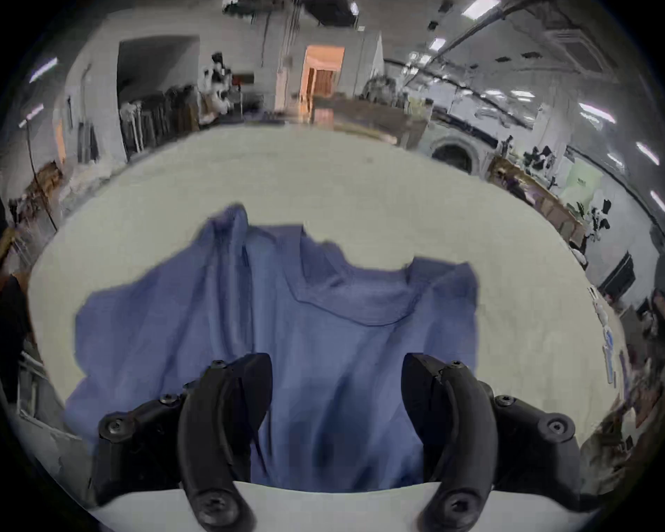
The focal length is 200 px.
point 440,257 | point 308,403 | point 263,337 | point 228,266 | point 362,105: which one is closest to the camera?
point 308,403

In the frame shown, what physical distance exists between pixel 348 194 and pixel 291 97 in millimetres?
6468

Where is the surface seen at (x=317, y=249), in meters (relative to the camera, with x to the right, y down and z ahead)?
(-0.017, -0.019, 0.231)

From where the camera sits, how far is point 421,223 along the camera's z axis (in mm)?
326

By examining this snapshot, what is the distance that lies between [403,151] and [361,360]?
0.854 metres

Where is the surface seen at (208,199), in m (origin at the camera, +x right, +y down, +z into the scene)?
(-0.199, -0.106, 0.269)

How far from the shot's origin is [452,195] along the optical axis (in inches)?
18.65

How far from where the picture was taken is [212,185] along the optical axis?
0.298 meters

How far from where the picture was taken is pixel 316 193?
1.061ft

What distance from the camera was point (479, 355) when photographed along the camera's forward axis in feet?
0.581

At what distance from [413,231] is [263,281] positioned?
0.240 metres

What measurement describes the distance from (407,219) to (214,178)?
36.6 cm

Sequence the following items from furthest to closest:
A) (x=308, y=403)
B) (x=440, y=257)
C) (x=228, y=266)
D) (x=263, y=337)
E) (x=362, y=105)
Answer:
(x=362, y=105) → (x=440, y=257) → (x=228, y=266) → (x=263, y=337) → (x=308, y=403)

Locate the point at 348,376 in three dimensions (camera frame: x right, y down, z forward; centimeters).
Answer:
(1.4, 9.2, 15.0)

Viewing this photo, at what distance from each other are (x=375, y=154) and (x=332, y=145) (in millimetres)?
144

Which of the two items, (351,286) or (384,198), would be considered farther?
(384,198)

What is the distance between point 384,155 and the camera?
23.45 inches

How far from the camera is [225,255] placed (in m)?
0.210

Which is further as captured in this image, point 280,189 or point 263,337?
point 280,189

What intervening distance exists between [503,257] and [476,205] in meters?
0.233

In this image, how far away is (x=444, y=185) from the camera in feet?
1.690

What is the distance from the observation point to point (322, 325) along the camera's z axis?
17.9 centimetres

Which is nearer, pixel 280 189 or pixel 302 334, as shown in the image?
pixel 302 334
